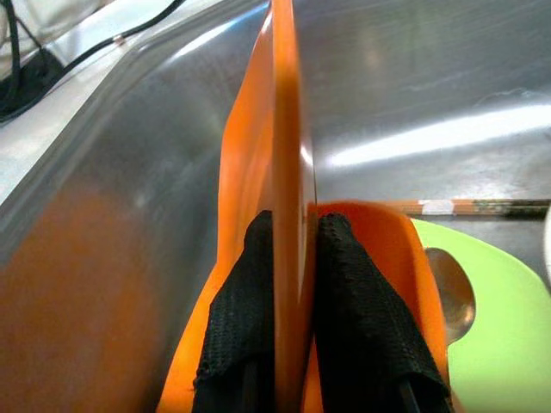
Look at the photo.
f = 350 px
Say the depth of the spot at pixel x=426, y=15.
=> 24.5 centimetres
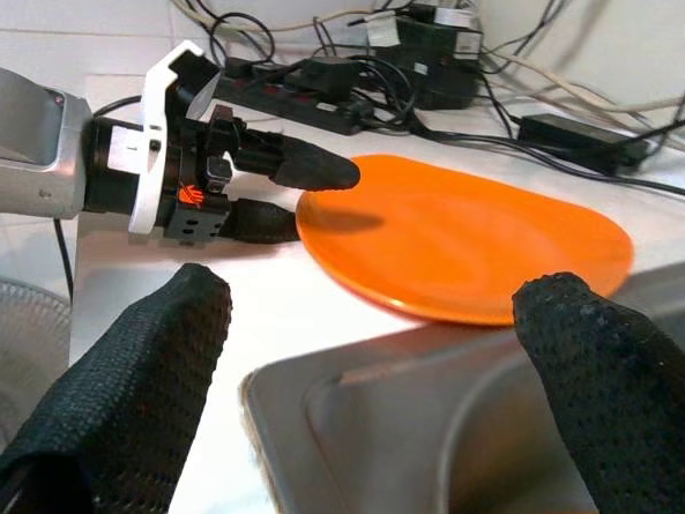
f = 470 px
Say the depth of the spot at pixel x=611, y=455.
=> 7.1 centimetres
